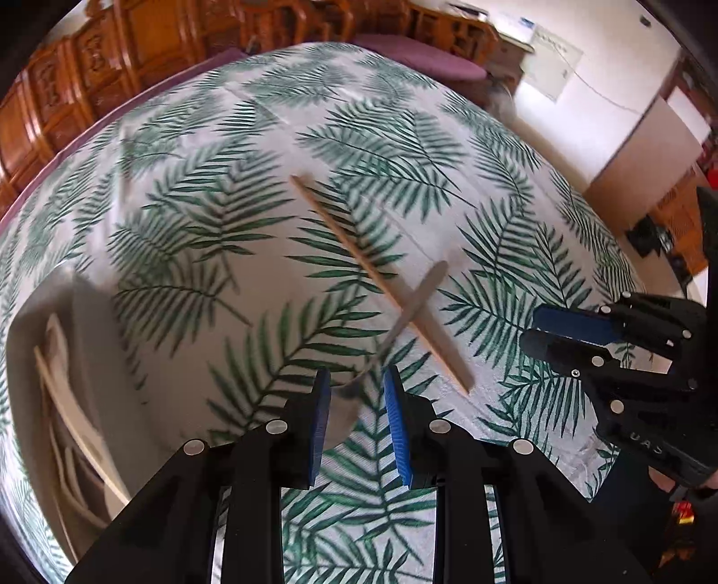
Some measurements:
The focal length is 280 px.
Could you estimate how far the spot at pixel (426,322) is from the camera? Roughly 172 mm
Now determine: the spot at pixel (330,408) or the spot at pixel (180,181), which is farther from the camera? The spot at pixel (180,181)
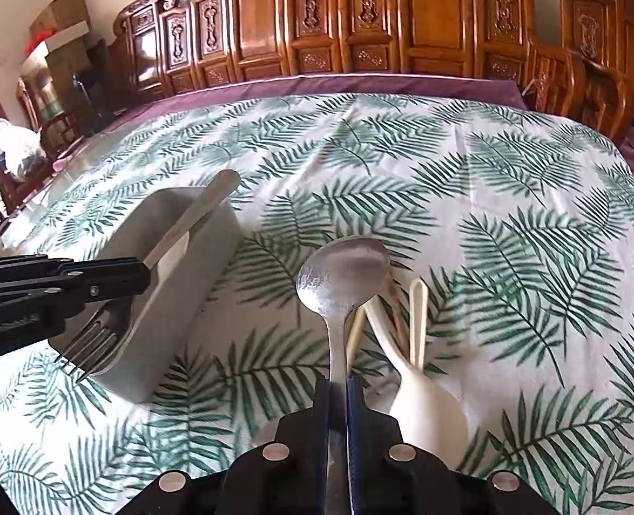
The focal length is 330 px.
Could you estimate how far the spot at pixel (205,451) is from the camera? Roughly 191 mm
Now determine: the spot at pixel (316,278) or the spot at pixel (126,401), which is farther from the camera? The spot at pixel (126,401)
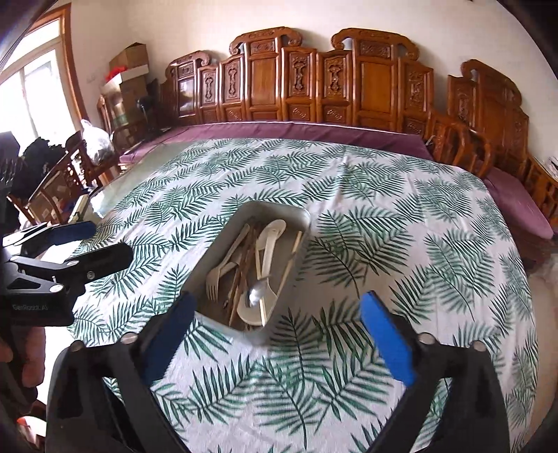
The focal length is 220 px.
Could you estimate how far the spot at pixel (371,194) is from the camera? Roughly 427 mm
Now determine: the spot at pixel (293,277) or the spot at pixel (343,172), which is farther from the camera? The spot at pixel (343,172)
